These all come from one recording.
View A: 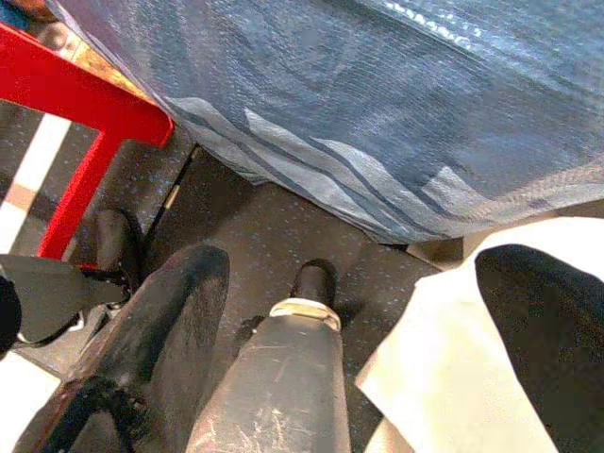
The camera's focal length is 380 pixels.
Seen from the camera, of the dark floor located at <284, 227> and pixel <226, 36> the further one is the dark floor located at <284, 227>.
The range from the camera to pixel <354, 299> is 24.7 inches.
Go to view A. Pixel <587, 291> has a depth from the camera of 2.7 inches.
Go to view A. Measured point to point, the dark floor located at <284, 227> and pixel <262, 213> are 1.7 inches apart.
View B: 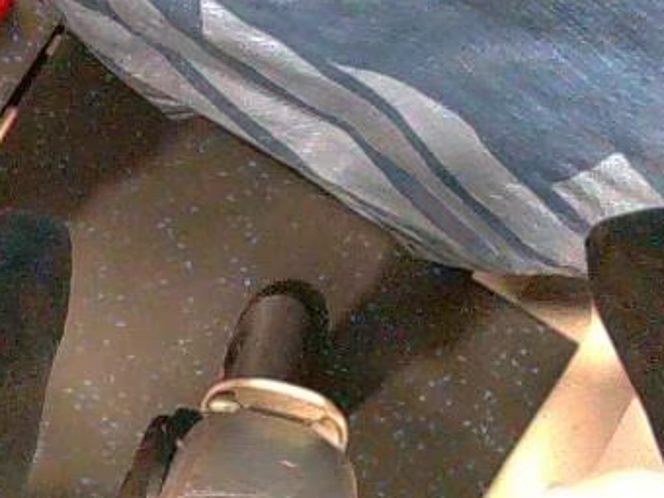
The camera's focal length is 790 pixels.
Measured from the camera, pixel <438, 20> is 7.5 inches away.
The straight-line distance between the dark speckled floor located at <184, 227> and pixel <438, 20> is 18.1 inches.
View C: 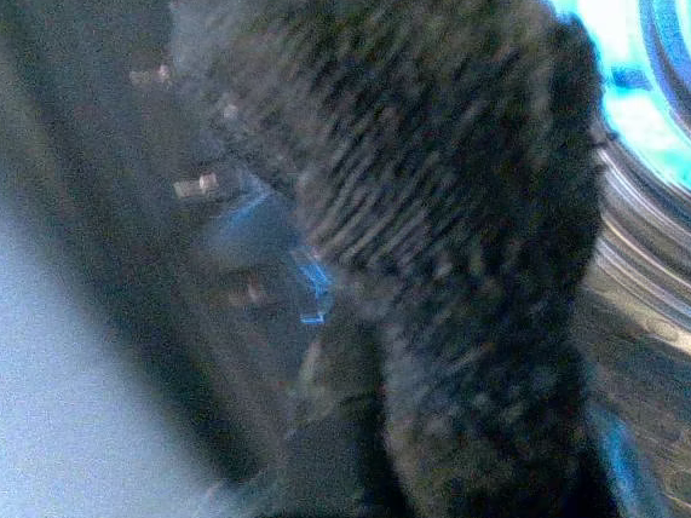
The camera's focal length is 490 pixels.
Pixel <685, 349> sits 16.3 inches from the camera.
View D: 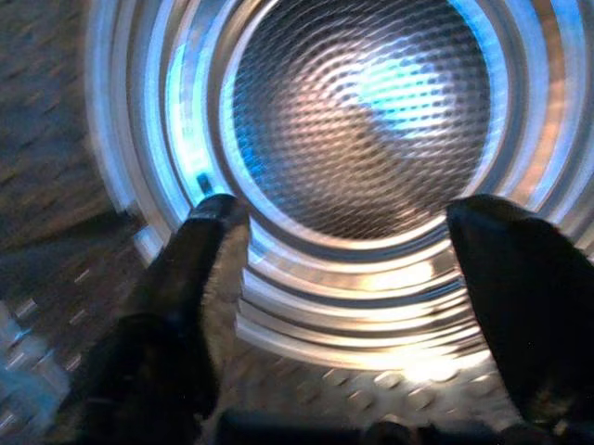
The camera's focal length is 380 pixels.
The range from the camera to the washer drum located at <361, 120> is 17.2 inches.
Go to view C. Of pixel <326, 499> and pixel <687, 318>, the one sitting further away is pixel <687, 318>.
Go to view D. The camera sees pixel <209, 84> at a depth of 17.8 inches.
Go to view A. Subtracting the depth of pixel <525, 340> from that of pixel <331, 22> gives 2.4 inches.
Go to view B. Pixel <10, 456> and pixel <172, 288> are 22.4 inches apart.
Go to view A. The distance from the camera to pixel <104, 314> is 24.0 inches.
